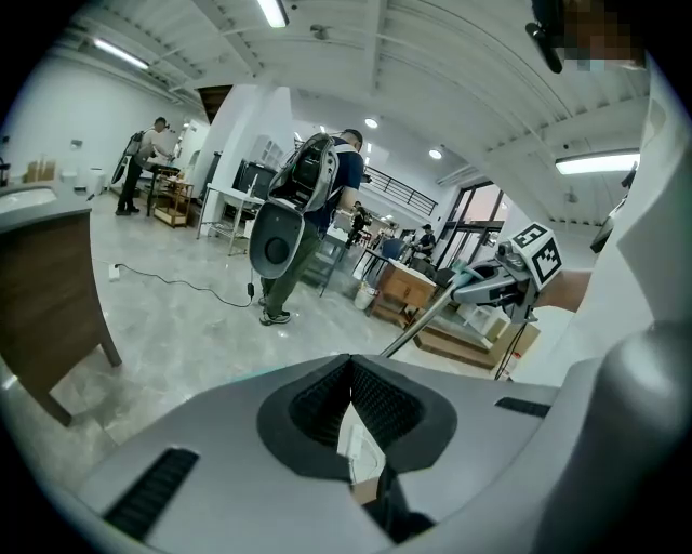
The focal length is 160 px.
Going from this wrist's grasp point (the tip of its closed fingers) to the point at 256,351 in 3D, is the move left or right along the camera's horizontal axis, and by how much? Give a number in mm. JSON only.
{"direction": "left", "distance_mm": 592}

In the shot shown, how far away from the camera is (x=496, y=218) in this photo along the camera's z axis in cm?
362.8

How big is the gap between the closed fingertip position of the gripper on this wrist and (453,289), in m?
0.21

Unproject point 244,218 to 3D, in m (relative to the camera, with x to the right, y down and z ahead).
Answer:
(-1.551, -0.873, 2.171)

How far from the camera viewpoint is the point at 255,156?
2.99 meters

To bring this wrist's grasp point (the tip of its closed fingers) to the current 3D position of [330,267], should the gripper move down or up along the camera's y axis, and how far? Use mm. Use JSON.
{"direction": "up", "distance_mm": 160}

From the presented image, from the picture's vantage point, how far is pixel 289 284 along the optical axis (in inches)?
44.46

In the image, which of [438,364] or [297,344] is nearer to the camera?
[297,344]

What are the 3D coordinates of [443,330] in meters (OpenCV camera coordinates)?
(1.439, 0.823, 2.191)

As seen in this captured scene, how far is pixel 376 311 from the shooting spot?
220.4 cm

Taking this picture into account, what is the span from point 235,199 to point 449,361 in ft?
11.34

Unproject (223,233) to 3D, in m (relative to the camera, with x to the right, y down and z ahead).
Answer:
(-1.665, -0.571, 1.857)

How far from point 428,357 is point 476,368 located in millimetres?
1028

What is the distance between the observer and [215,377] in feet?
2.08

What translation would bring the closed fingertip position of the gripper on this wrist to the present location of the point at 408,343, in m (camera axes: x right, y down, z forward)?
(0.738, 0.786, 1.768)

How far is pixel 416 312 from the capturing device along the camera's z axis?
2.07 m

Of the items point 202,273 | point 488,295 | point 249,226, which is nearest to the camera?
point 488,295

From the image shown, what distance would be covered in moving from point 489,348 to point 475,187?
5.52 metres

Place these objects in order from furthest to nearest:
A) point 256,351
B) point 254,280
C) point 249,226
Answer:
point 249,226 > point 254,280 > point 256,351

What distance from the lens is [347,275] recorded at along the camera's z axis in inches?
93.94

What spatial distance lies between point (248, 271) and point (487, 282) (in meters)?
2.06

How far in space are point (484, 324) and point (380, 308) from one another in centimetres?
234.4

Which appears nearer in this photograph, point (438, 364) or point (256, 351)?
point (256, 351)

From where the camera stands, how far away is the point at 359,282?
92.93 inches

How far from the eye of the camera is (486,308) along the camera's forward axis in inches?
103.45

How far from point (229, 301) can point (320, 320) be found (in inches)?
32.94
